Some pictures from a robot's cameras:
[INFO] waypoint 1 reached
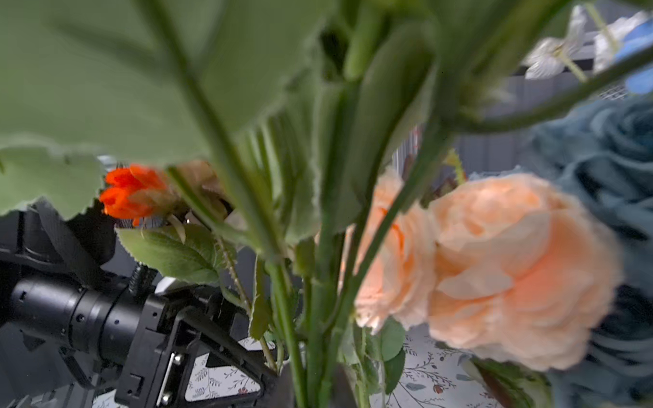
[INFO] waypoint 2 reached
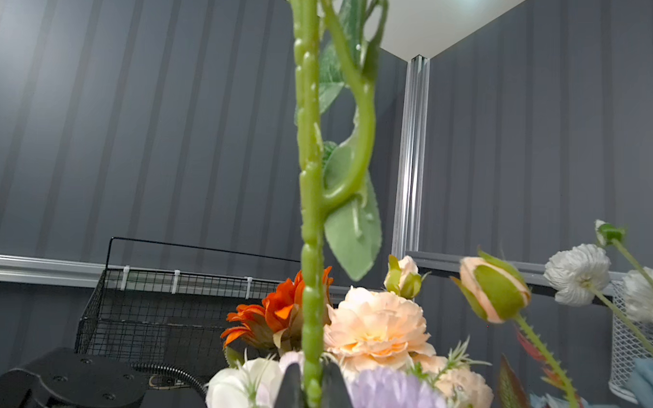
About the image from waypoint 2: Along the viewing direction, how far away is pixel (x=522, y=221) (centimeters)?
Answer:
About 57 cm
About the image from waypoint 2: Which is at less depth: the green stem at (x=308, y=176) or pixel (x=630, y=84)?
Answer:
The green stem at (x=308, y=176)
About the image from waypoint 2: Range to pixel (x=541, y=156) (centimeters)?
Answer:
About 56 cm
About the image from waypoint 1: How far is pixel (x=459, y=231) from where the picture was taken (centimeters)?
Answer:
About 13 cm
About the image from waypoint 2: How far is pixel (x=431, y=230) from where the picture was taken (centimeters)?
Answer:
About 75 cm
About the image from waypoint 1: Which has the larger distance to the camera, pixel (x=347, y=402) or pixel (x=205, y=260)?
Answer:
Pixel (x=205, y=260)
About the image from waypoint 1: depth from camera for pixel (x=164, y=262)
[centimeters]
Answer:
About 20 cm
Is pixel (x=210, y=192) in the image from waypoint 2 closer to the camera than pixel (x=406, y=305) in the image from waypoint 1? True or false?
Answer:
False
